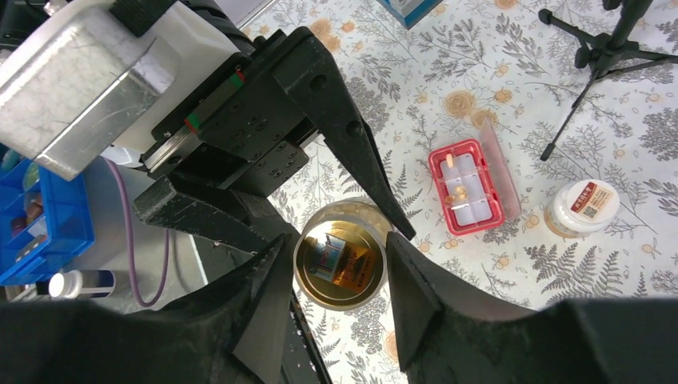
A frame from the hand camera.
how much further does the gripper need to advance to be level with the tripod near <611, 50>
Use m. The forward offset of the tripod near <611, 50> from the gripper's fingertips along the gripper's pointing direction is 0.254 m.
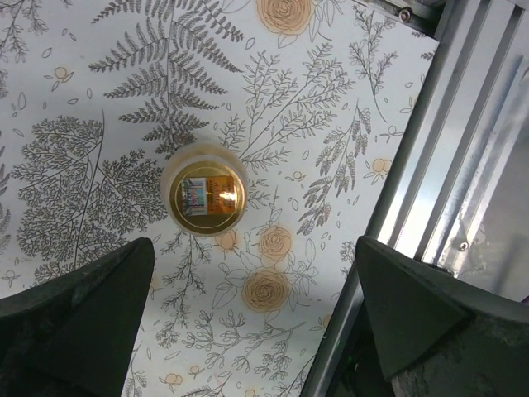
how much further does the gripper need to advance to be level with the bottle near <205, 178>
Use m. The forward offset of the bottle near <205, 178> from the gripper's fingertips along the gripper's pointing direction is 0.036 m.
